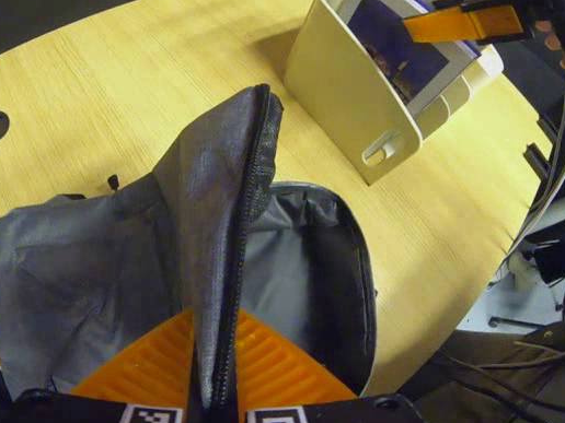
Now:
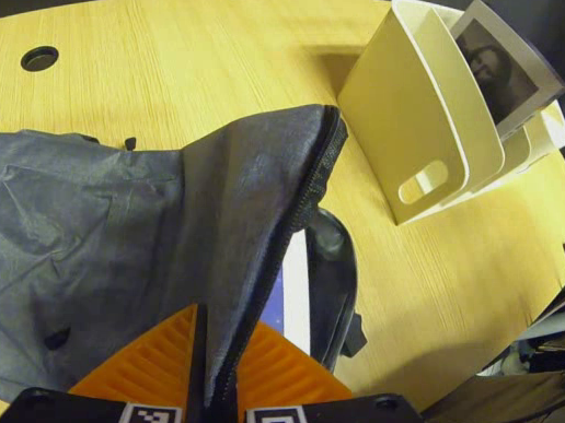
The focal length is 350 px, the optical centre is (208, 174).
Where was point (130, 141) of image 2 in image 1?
[113, 180]
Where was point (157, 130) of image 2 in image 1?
[132, 164]
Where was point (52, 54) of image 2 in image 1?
[1, 118]
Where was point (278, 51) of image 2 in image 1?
[215, 51]
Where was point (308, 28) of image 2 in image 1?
[236, 18]
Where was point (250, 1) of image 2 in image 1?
[168, 5]
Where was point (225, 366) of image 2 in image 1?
on the gripper
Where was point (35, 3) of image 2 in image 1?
out of view
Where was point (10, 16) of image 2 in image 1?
out of view
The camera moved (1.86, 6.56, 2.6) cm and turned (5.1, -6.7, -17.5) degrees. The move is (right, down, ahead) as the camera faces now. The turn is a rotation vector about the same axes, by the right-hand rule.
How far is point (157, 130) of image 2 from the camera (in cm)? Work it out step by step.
Same point in image 1: (132, 164)
Lens distortion: too large to triangulate
Estimated depth: about 40.7 cm
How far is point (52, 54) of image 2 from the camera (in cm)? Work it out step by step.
Same point in image 1: (1, 118)
Lens distortion: too large to triangulate
Estimated depth: about 45.0 cm
